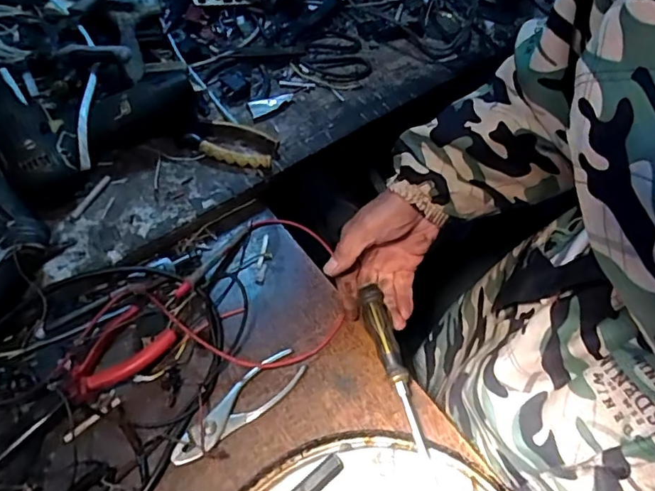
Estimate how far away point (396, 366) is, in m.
0.470
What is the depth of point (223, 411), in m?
0.452
